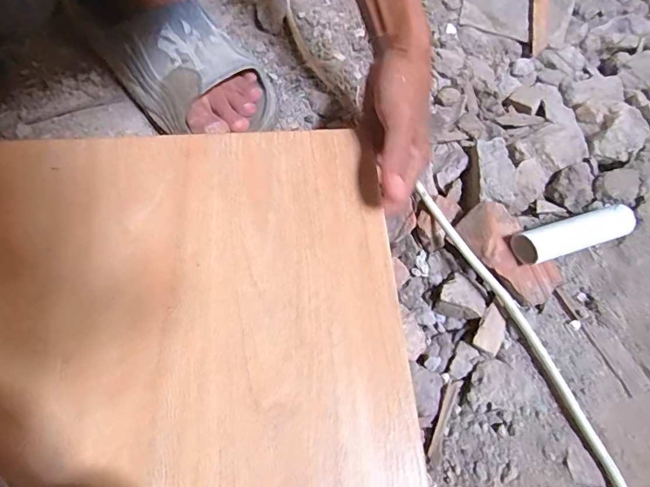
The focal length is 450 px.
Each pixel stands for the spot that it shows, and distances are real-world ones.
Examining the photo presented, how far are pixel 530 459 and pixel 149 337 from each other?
312mm

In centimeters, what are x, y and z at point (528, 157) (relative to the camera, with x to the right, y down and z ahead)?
(22.0, -9.3, 46.8)

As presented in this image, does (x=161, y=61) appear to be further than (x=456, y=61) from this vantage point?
No

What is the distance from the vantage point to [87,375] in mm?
297

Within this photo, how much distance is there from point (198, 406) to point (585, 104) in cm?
51.9

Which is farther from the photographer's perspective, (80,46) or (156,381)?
(80,46)

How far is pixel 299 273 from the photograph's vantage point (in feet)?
1.104

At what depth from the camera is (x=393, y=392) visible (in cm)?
30.0

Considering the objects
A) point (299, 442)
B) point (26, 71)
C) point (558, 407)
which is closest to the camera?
point (299, 442)

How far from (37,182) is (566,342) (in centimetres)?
46.4

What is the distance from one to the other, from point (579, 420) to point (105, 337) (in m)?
0.372

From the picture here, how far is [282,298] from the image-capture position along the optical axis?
1.072 feet

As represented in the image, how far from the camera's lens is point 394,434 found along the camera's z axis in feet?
0.951

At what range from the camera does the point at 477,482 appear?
346 mm

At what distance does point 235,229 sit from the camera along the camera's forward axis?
350 mm

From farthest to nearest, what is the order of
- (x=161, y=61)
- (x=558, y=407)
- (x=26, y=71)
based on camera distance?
1. (x=26, y=71)
2. (x=161, y=61)
3. (x=558, y=407)

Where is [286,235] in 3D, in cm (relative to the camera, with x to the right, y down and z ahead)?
(-2.9, -0.7, 35.1)

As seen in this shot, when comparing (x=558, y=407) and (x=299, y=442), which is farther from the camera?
(x=558, y=407)

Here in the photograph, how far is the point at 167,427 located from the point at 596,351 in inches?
14.15

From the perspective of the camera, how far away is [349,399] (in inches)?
11.71

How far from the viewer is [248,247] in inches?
13.56

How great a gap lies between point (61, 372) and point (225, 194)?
16.6cm

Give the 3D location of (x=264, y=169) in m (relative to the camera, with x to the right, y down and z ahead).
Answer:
(-0.050, -0.062, 0.374)
